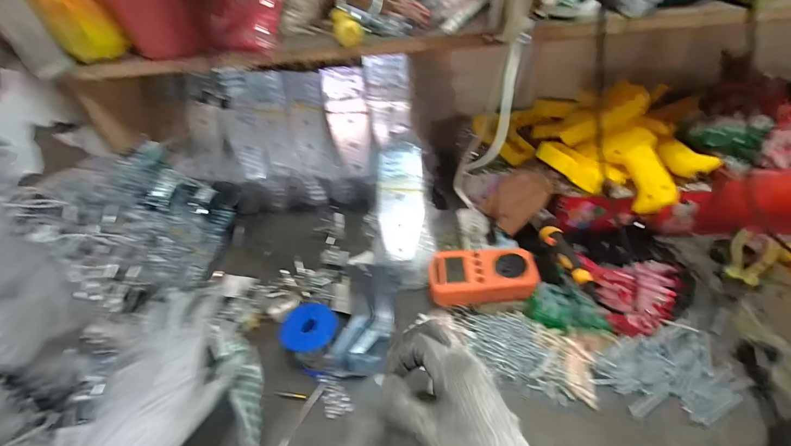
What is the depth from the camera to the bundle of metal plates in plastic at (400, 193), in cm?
49.7
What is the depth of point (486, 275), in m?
0.439
